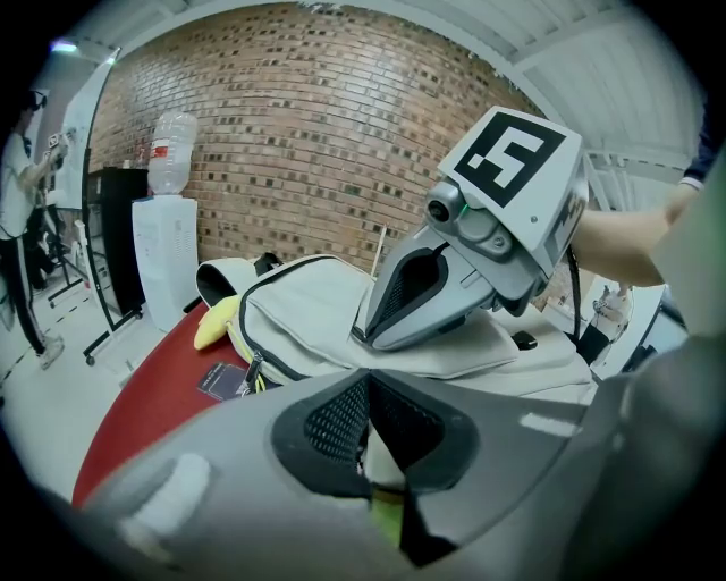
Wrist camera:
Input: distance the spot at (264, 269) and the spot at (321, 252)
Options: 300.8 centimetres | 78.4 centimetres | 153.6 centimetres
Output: 78.4 centimetres
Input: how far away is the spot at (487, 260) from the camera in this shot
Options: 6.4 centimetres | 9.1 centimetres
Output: 9.1 centimetres
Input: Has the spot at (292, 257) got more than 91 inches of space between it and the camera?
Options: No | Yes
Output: No
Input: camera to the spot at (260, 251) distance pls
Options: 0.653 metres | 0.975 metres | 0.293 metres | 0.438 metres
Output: 0.975 metres
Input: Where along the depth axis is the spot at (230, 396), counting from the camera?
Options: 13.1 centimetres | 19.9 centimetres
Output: 13.1 centimetres
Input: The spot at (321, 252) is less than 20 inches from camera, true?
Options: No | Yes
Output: No
